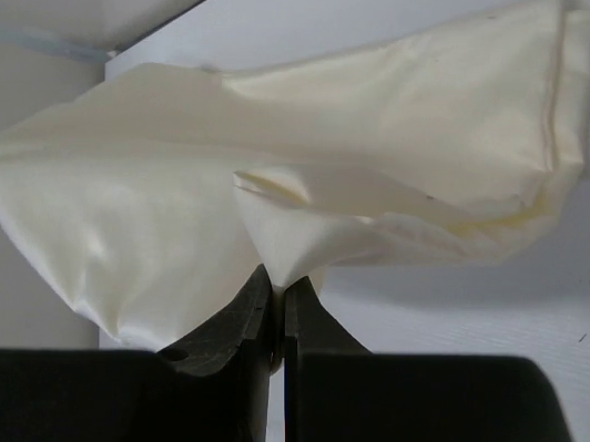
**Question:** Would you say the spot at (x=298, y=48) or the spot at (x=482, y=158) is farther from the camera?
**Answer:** The spot at (x=298, y=48) is farther.

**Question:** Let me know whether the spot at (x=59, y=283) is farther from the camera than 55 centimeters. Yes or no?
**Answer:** no

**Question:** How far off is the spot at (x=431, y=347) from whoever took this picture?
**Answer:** 32.1 centimeters.

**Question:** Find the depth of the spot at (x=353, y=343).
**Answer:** Looks like 8.3 centimeters.

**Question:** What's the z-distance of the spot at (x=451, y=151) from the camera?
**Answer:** Somewhere near 30.7 centimeters.

